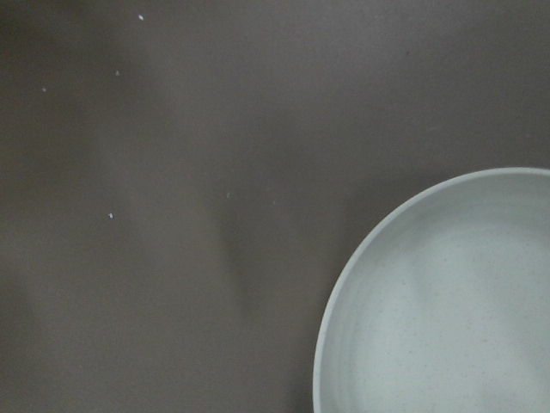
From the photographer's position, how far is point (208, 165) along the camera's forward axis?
21.0cm

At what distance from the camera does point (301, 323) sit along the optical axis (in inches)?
7.92

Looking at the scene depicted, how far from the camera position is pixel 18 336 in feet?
0.64

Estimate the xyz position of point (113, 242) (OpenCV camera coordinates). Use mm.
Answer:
(-82, 17, 203)

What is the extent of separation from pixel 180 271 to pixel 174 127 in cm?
7.6

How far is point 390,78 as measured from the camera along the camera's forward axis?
222 mm

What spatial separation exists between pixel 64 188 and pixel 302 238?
0.411ft

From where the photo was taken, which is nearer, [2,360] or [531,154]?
[2,360]

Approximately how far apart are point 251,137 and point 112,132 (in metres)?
0.07

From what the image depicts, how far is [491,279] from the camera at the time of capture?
20.2cm

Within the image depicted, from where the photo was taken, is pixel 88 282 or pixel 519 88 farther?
pixel 519 88

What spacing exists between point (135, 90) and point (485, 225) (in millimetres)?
196

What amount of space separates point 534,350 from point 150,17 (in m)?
0.27

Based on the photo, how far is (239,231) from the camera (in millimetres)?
206

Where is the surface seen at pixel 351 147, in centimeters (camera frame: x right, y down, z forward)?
(4.1, -3.3, 21.6)

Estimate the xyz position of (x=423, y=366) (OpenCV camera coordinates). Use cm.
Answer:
(7.2, 7.7, 19.5)

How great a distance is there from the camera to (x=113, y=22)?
21.9 centimetres

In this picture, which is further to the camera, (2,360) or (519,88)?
(519,88)

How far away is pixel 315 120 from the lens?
0.711 feet

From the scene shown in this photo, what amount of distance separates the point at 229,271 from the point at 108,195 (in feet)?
0.24

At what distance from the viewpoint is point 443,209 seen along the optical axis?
0.20 metres
